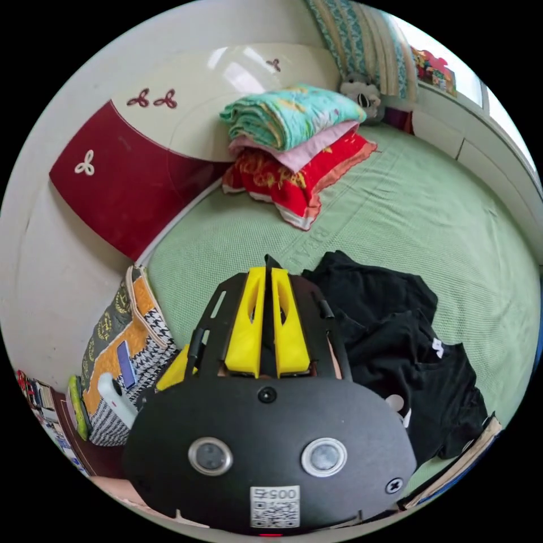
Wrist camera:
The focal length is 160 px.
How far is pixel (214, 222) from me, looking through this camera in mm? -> 555 millimeters
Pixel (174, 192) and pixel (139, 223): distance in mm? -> 185 millimeters
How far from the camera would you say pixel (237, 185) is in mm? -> 588 millimeters
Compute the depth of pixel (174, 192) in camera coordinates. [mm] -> 500 millimeters
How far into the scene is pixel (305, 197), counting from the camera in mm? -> 470 millimeters
